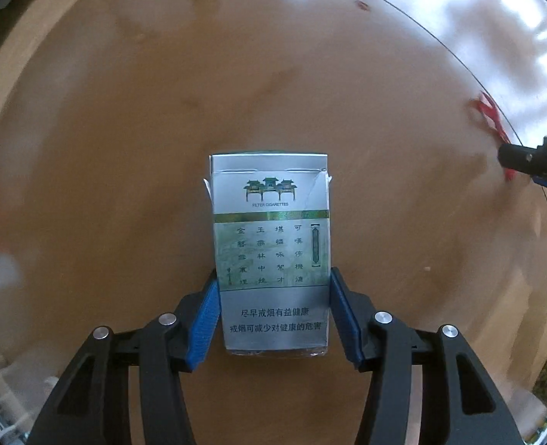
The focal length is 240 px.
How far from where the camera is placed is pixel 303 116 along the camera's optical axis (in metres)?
0.134

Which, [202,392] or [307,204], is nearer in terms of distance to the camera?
[307,204]

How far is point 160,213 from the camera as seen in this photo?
140 mm

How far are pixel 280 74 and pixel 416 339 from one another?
0.531 feet

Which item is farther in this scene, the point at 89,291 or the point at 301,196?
the point at 89,291

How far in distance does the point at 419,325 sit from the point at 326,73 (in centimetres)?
18.8

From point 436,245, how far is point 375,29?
6.79 inches

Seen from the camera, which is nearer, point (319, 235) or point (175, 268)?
point (319, 235)

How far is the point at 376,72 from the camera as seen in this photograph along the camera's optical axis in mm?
130

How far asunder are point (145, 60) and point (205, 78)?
0.215ft

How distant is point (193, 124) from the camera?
13.7 cm

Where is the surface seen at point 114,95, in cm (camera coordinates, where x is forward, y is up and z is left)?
(13.8, 10.2, 13.0)

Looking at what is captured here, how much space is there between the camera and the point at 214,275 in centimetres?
11.0

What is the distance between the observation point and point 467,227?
13.1 cm

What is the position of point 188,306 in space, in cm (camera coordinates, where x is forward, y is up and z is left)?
(8.6, -3.4, 3.4)

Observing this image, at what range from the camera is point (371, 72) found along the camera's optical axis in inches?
5.12

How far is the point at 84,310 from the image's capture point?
0.147 m

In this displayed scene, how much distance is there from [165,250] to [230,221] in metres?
0.063

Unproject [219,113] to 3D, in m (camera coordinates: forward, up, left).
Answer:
(0.136, 0.069, 0.034)

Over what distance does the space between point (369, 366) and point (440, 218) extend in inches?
4.66

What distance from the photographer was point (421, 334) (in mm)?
69
